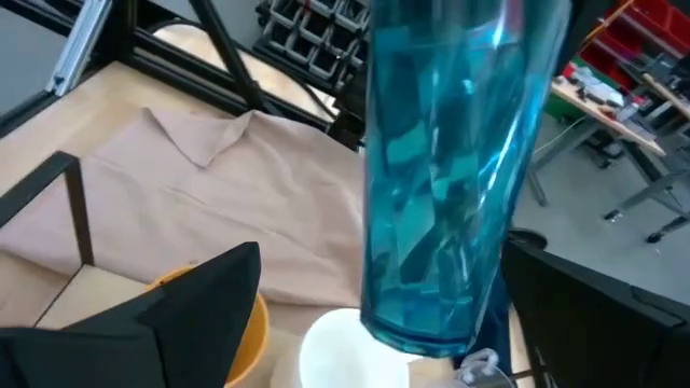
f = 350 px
Query: How far is the white mug at <356, 350> from where the picture was taken? (in m) A rough figure will do. Leave out the unit.
Result: 0.25
Query: Move the jaws to point at the white mug at <356, 350>: how far each way? (in m) A rough figure will do.
Result: 0.00 to the left, 0.14 down
